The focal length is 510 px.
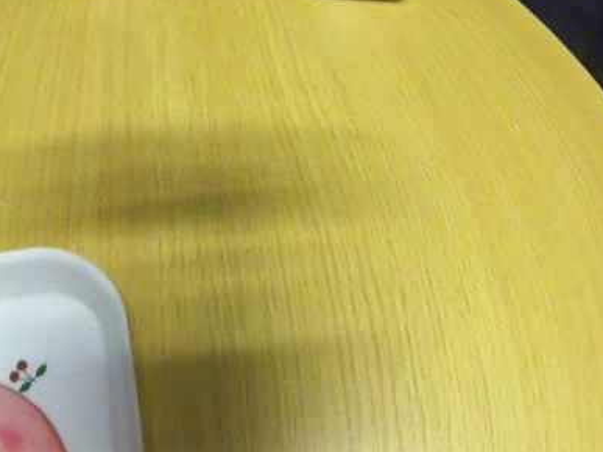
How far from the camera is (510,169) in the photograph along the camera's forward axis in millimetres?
230

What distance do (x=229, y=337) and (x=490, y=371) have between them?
0.094 meters

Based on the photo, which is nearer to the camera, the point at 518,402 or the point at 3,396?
the point at 3,396

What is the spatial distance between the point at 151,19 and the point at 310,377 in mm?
239

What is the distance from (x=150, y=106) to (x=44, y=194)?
0.223 ft

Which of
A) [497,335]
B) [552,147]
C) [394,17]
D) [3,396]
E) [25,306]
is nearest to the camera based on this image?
[3,396]

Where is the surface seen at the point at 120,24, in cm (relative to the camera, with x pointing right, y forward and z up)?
(-9.2, 26.3, 13.9)

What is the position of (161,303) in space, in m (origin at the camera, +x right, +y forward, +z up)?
(-0.047, 0.165, -0.029)

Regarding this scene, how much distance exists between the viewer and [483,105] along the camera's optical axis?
0.256 meters

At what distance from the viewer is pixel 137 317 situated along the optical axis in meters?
0.160

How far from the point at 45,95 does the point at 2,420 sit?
175 millimetres

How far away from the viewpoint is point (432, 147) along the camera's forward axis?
22.8 centimetres

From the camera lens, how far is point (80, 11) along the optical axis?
27.1 cm

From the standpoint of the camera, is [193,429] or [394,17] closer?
[193,429]

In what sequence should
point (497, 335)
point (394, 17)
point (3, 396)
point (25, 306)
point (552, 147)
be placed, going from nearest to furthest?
point (3, 396) < point (25, 306) < point (497, 335) < point (552, 147) < point (394, 17)

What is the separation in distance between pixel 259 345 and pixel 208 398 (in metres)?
0.026

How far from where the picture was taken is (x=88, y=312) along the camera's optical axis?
0.158 m

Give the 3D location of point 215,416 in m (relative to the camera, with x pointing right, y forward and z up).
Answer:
(-0.025, 0.144, -0.067)

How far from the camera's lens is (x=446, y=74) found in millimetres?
267

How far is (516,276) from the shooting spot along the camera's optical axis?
0.194m

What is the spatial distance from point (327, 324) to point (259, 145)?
3.59 inches

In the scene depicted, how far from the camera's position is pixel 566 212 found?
0.728 ft

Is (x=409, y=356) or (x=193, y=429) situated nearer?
(x=193, y=429)
